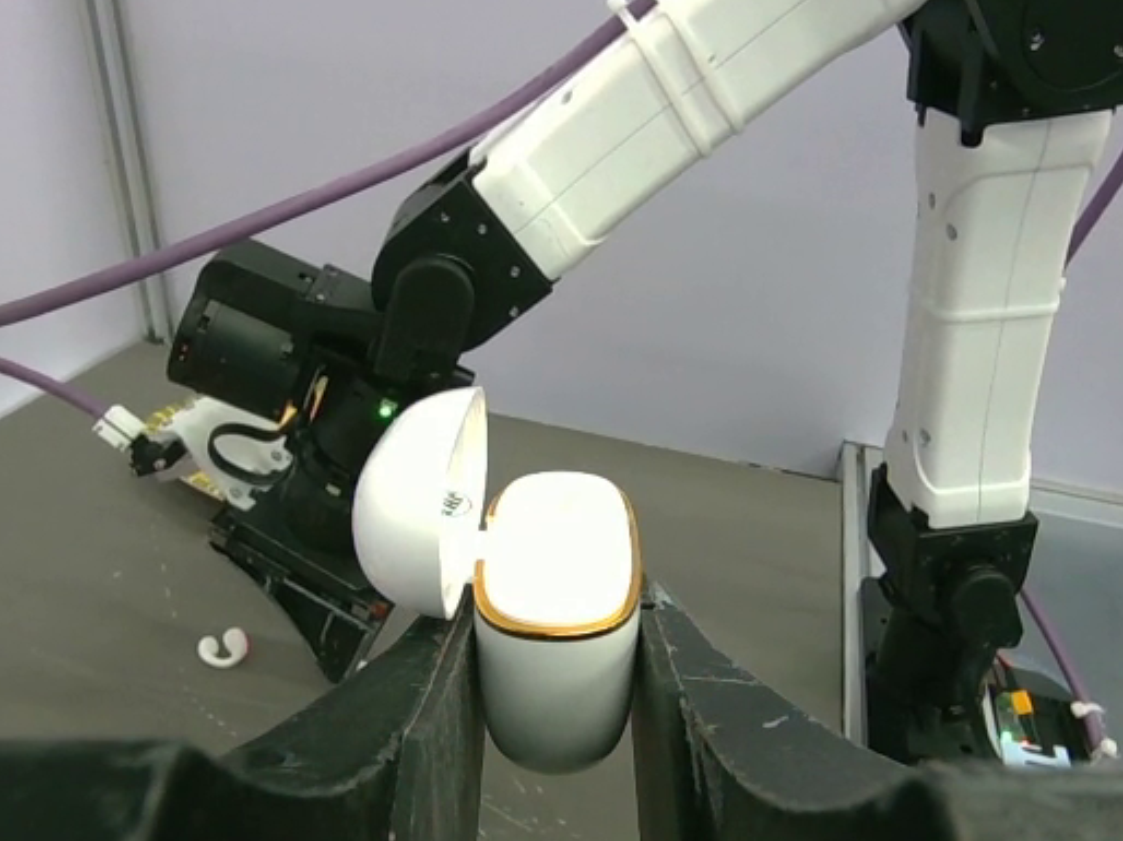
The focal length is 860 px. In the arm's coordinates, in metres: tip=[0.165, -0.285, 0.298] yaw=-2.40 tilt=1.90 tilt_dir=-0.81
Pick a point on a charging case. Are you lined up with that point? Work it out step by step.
Charging case: pixel (549, 558)
Going straight down, the gripper lands at: (558, 598)
Gap right in the image ≈ -0.002 m
Gap up in the image ≈ -0.023 m (measured in the arm's xy plane; from this camera angle, the point appears above the landing spot)
Image right, in the arm's axes = (cos(yaw), sin(yaw)) = (cos(-2.40), sin(-2.40)) = (-0.737, -0.675)
Image up, in the arm's axes = (-sin(yaw), cos(yaw)) = (0.675, -0.737)
Move = gap right × image right + gap up × image up = -0.002 × (-0.737, -0.675) + (-0.023) × (0.675, -0.737) = (-0.014, 0.018) m
Target = tip + move = (0.165, -0.285) + (-0.014, 0.018) = (0.151, -0.267) m
Distance to move = √((-0.014)² + 0.018²) = 0.023 m
Lined up (within 0.02 m)? 0.023 ≥ 0.02, so no
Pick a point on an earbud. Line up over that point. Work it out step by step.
Earbud: pixel (232, 641)
Going straight down, the gripper lands at: (558, 598)
Gap right in the image ≈ -0.187 m
Gap up in the image ≈ 0.271 m (measured in the arm's xy plane; from this camera angle, the point appears below the landing spot)
Image right, in the arm's axes = (cos(yaw), sin(yaw)) = (cos(-2.40), sin(-2.40)) = (-0.737, -0.675)
Image up, in the arm's axes = (-sin(yaw), cos(yaw)) = (0.675, -0.737)
Move = gap right × image right + gap up × image up = -0.187 × (-0.737, -0.675) + 0.271 × (0.675, -0.737) = (0.321, -0.074) m
Target = tip + move = (0.165, -0.285) + (0.321, -0.074) = (0.486, -0.359) m
Distance to move = √(0.321² + (-0.074)²) = 0.329 m
Lined up already (within 0.02 m)? 0.329 ≥ 0.02, so no
